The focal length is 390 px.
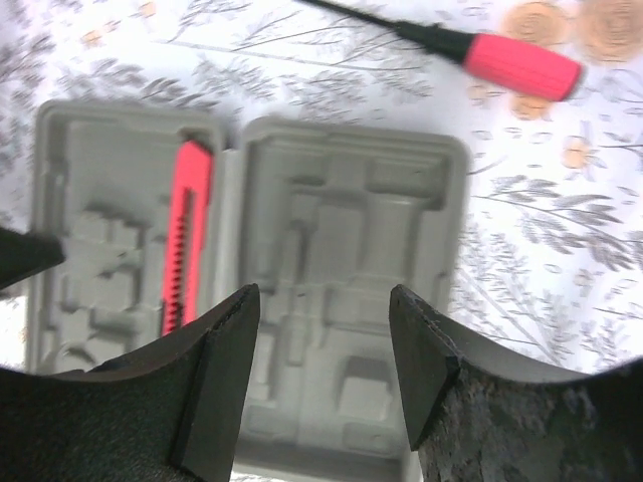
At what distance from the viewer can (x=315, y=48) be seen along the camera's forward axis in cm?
22.7

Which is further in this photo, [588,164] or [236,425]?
[588,164]

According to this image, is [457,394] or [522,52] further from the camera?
[522,52]

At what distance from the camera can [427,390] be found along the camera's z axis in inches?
3.74

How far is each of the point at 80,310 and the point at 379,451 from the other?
0.683ft

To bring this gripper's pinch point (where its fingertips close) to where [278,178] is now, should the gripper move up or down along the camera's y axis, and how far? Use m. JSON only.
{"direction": "up", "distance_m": 0.057}

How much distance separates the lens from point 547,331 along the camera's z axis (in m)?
0.223

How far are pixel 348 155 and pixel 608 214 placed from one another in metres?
0.146

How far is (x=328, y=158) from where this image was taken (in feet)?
0.725

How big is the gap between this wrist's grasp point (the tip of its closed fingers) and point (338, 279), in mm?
72

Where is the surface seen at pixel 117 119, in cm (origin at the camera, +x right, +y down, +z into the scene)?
(-13.0, -7.9, 24.4)

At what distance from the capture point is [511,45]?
197 millimetres

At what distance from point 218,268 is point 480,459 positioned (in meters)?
0.180

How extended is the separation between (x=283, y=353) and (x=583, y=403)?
0.669 ft

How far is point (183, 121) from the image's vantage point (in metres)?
0.233

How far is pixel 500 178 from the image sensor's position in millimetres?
219

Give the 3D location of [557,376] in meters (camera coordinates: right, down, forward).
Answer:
(0.037, 0.021, 0.063)

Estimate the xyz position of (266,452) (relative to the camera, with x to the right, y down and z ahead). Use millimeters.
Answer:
(-36, 127, 239)

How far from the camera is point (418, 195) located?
0.219m

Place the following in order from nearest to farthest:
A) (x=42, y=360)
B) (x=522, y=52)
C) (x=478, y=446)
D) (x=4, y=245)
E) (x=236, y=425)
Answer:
(x=478, y=446) < (x=236, y=425) < (x=522, y=52) < (x=4, y=245) < (x=42, y=360)

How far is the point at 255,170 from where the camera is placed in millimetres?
224

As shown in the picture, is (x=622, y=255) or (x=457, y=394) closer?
(x=457, y=394)

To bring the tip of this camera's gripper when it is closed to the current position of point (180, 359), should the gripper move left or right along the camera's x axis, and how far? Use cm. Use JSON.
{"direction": "left", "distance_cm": 2.8}

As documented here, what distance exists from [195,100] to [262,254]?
104mm

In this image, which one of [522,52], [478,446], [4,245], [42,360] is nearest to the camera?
[478,446]

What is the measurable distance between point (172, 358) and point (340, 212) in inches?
5.86

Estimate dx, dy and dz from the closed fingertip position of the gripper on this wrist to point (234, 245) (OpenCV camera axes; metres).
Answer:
(-0.050, -0.019, 0.072)
